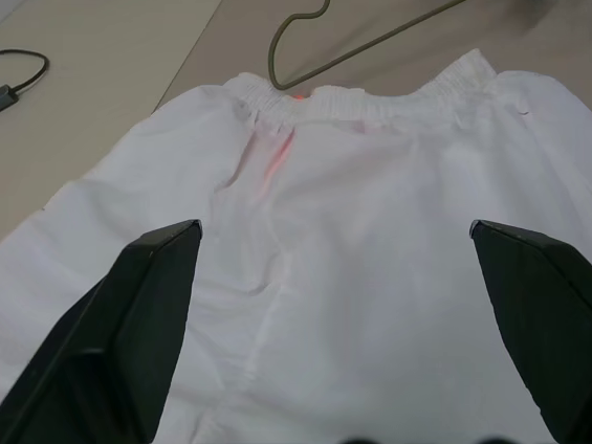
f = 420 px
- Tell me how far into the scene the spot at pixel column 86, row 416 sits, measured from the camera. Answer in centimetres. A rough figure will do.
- ~6 cm.
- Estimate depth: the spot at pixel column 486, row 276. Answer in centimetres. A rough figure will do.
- ~10 cm.
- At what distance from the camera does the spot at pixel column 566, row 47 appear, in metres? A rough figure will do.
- ~0.32 m.
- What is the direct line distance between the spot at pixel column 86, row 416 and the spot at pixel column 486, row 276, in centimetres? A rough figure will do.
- ~9 cm.
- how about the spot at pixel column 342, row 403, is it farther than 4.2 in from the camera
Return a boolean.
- True
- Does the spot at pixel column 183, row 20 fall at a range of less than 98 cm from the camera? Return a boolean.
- True
